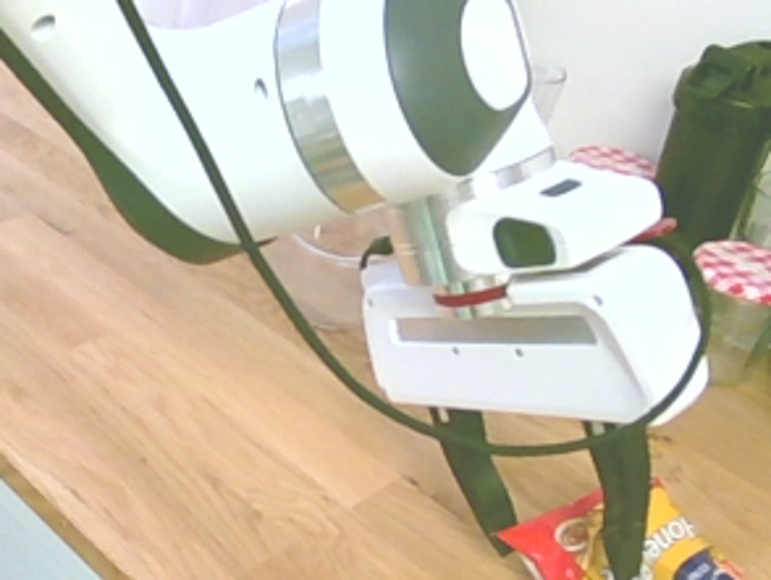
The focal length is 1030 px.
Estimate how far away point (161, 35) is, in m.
0.437
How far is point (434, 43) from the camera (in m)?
0.370
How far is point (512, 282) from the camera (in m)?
0.470
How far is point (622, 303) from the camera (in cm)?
43.2
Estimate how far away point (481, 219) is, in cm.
46.1
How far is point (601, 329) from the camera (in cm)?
45.1
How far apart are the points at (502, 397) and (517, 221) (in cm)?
10.9
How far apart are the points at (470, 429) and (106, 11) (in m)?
0.300
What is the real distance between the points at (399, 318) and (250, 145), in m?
0.194
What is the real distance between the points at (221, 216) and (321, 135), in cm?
6.3
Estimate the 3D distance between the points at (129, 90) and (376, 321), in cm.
22.4
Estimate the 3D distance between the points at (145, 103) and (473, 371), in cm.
22.3
